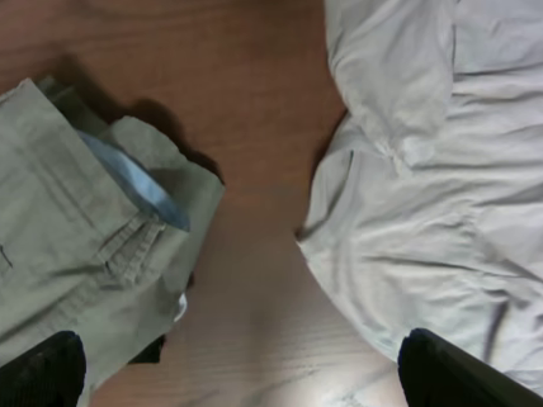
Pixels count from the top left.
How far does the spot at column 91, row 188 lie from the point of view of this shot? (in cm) About 32.8 cm.
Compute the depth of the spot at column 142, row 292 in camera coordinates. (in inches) About 12.1 in.
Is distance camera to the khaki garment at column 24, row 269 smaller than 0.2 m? No.
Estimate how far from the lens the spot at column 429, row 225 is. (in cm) About 41.3 cm.
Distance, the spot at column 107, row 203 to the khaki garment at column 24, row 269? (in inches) About 3.2 in.
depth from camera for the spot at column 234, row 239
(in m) About 0.423 m.
